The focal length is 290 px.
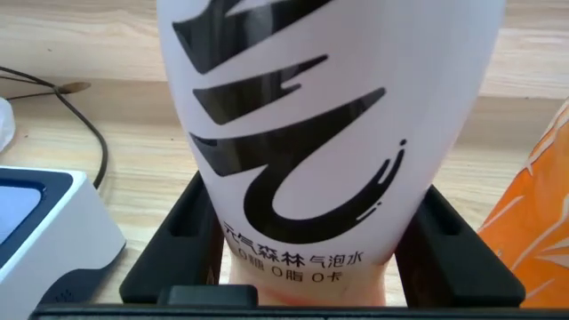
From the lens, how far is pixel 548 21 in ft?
1.045

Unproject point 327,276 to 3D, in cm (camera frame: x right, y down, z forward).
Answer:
(1.2, 3.1, 8.0)

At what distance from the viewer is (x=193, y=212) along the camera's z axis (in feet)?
0.300

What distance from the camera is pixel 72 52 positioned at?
1.499 feet

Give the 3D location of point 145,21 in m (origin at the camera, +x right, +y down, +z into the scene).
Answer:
(-0.199, -0.201, 0.410)

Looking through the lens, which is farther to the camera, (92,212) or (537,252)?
(92,212)

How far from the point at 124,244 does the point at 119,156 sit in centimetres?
13.3

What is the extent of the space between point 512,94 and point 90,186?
469mm

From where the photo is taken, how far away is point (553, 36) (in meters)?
0.327

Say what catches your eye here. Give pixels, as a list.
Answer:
- bottle (320,134)

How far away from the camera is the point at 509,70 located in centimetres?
35.8

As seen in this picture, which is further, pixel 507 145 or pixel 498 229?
pixel 507 145

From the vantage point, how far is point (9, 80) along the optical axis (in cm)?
46.7

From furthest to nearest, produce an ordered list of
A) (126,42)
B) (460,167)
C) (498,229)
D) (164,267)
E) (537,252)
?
(126,42), (460,167), (498,229), (537,252), (164,267)

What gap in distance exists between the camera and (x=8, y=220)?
0.463 feet

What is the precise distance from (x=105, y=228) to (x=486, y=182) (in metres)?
0.303

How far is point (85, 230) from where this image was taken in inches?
6.50

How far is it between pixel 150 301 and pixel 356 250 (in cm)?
5.0
